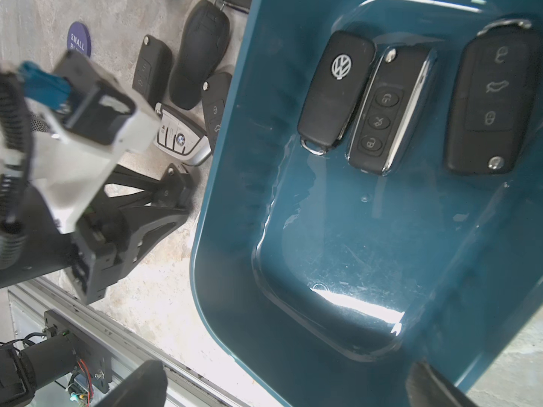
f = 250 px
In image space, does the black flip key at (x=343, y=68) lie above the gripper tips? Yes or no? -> yes
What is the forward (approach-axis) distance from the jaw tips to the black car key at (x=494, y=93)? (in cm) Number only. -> 7.9
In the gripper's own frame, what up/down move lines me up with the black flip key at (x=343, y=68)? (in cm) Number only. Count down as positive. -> -10.0
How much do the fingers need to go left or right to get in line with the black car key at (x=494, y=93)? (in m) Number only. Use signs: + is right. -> 0.104
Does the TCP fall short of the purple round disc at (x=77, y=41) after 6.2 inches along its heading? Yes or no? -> yes
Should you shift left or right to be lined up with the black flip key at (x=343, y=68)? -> right
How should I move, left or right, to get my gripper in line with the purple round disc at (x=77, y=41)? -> left
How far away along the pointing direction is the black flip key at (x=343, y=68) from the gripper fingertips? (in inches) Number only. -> 4.7
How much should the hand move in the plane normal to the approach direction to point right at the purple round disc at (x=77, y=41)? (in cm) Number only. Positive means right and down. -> (-26.8, -14.1)
